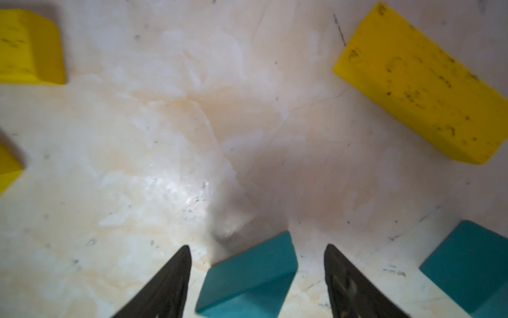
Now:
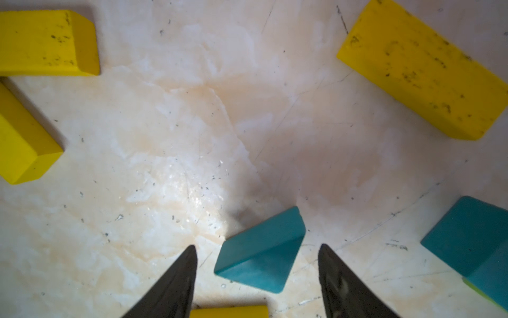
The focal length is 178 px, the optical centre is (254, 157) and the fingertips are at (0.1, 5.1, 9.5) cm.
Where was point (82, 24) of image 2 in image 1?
[42, 26]
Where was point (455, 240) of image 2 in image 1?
[457, 270]
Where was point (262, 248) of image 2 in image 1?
[250, 284]
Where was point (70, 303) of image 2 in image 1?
out of view
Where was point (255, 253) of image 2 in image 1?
[243, 289]
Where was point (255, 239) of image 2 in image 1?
[243, 271]
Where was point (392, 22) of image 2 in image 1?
[395, 35]
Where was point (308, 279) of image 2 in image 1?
[301, 307]
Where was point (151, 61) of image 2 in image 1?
[125, 70]
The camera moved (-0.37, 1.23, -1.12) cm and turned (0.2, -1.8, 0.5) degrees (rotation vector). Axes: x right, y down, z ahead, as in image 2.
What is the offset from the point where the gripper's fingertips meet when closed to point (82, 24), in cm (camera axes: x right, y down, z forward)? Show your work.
Match in image 1: (42, 26)
Lens distortion: small
Corrected for the turn = (42, 26) rotated by (-0.2, 1.8, -0.5) degrees = (54, 33)
Shift in x = 54 - 82 = -28 px
Pixels from centre = 54 - 254 = -200 px
Depth = (focal length * move right - pixels from centre * move ahead) / shift = (178 * (-0.37) - (-200) * (-1.12)) / (-28) = (-65.86 - 224) / (-28) = -289.86 / (-28) = 10.4 cm
Right of the camera ~ -10.1 cm
Down from the camera ~ -7.2 cm
From the fingertips = (right, down, depth) - fingertips = (-10.1, -7.2, 10.4) - (0.1, 5.1, 9.5) = (-10.2, -12.3, 0.9) cm
Would the fingertips close on that exact spot? no
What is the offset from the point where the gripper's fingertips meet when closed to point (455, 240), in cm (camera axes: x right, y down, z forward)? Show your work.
Match in image 1: (457, 270)
Lens distortion: small
Corrected for the turn = (457, 270) rotated by (-0.2, 1.8, -0.5) degrees = (472, 273)
Shift in y = 273 - 240 = 33 px
Pixels from centre = 273 - 157 = 116 px
Depth = (focal length * move down - pixels from centre * move ahead) / shift = (178 * 1.23 - 116 * (-1.12)) / 33 = (218.94 - (-129.92)) / 33 = 348.86 / 33 = 10.6 cm
Right of the camera ~ 12.0 cm
Down from the camera ~ 4.6 cm
From the fingertips = (right, down, depth) - fingertips = (12.0, 4.6, 10.6) - (0.1, 5.1, 9.5) = (11.9, -0.5, 1.1) cm
Would the fingertips close on that exact spot? no
